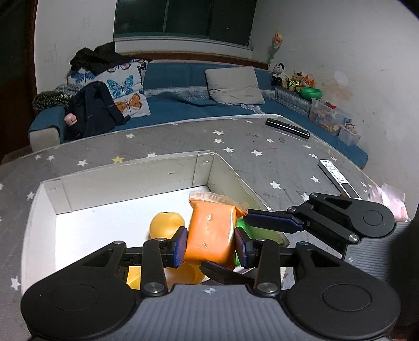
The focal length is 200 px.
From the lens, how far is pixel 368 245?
0.10 metres

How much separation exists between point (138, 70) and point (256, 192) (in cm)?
145.8

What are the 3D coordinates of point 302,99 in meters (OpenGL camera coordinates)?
(1.014, 0.938, -1.846)

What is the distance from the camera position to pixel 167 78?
5.235 ft

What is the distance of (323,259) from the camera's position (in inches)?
2.98

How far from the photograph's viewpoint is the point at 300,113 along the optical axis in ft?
6.30

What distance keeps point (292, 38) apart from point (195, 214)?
2727mm

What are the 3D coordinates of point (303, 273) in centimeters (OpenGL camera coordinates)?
(3.8, -3.5, -6.7)

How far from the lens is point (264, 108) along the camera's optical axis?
1.84 meters

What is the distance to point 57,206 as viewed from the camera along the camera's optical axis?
226mm

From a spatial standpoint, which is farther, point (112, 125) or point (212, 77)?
point (212, 77)

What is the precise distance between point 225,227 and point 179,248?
5.1cm

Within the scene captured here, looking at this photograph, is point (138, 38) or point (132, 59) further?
point (138, 38)

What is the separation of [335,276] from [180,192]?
0.942 feet

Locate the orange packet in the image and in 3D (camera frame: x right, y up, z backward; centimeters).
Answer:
(210,234), at (0.0, -3.9, -15.3)

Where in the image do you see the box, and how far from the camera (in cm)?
[126, 181], 26.8 cm

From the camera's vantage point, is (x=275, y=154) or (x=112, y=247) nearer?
(x=112, y=247)

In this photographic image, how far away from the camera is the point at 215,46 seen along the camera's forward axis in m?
2.15

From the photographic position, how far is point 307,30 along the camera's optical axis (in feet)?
5.22
